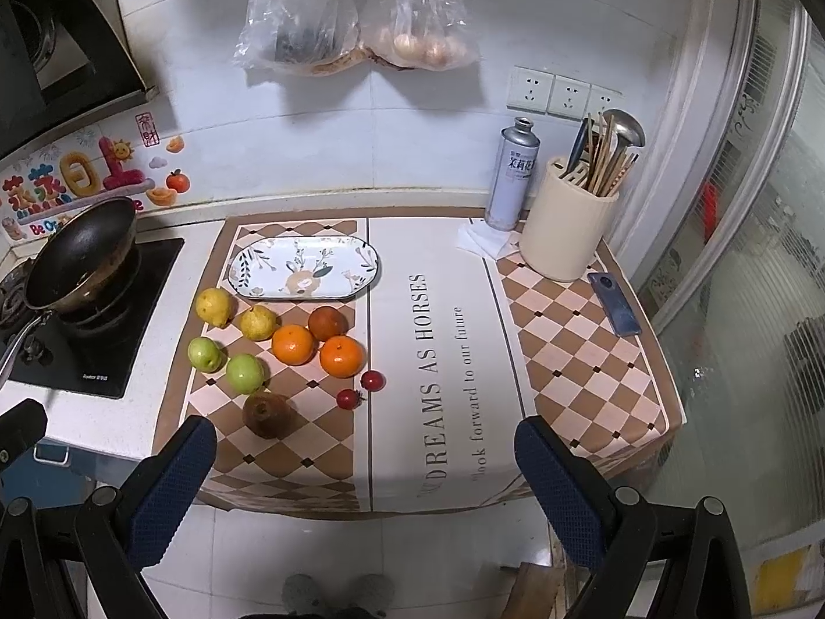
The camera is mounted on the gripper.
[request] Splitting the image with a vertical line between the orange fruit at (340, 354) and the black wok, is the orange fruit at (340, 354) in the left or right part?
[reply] right
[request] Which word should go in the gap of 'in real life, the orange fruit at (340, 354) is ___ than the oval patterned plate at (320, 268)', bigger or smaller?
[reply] smaller
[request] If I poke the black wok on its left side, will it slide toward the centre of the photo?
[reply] yes
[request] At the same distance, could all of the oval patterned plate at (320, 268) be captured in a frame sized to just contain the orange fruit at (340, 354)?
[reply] no
